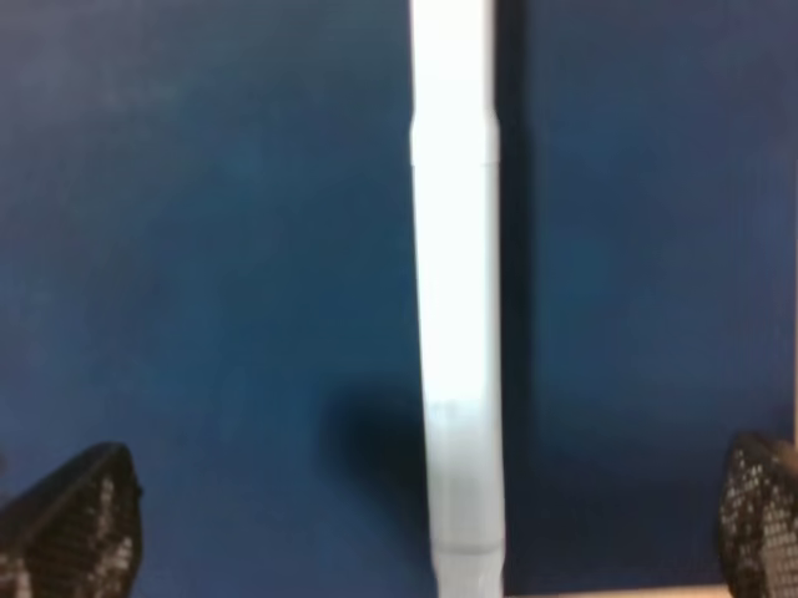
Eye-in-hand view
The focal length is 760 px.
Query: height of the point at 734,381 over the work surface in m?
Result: Approximately 0.000m.
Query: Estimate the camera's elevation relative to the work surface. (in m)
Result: Approximately 0.157m.
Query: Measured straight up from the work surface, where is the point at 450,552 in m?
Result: Approximately 0.017m.
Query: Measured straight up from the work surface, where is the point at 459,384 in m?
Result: Approximately 0.016m.
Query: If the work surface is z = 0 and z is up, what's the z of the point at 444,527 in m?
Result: Approximately 0.016m.
